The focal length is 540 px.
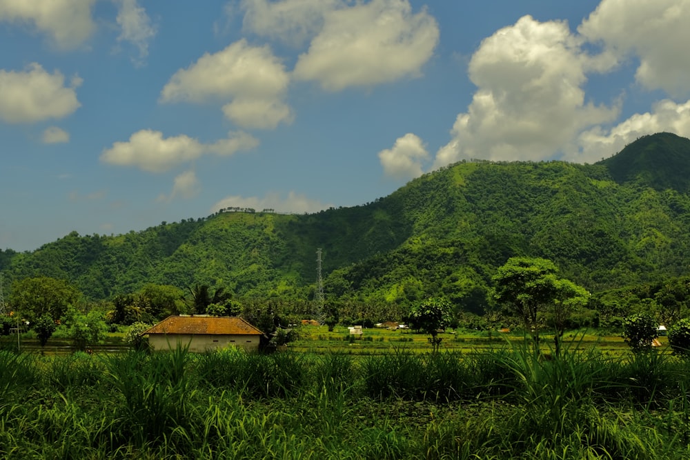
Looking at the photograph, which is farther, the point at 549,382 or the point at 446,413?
the point at 446,413

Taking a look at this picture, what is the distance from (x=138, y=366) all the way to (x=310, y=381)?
2.69 metres

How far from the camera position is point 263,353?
9.94 m

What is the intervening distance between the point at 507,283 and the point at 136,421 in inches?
1480

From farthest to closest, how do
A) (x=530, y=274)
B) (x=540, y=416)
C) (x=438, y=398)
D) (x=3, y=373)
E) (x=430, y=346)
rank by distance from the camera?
1. (x=430, y=346)
2. (x=530, y=274)
3. (x=438, y=398)
4. (x=3, y=373)
5. (x=540, y=416)

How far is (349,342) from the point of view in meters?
53.0

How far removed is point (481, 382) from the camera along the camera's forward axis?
8781 mm

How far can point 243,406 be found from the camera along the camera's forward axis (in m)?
7.17

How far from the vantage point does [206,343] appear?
118 feet

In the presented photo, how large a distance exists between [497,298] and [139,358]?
1533 inches

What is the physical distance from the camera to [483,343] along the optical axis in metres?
50.4

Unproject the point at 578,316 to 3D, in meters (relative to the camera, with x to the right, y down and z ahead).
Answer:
(30.20, 11.15, 69.38)

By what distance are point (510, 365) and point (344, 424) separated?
2.53m

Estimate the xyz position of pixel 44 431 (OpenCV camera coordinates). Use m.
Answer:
(-3.82, 2.56, 6.83)

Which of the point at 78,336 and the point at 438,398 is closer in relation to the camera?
the point at 438,398

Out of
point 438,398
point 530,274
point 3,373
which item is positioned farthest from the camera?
point 530,274

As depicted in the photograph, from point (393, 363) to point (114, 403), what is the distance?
14.5ft

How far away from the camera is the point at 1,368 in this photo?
24.0 feet

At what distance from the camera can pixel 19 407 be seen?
695cm

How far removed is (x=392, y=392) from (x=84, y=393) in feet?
16.0

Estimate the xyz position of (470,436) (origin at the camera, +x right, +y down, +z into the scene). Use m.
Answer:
(1.46, 2.42, 6.27)

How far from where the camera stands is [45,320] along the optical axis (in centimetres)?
4328

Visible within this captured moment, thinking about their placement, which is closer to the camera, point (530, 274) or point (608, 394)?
point (608, 394)
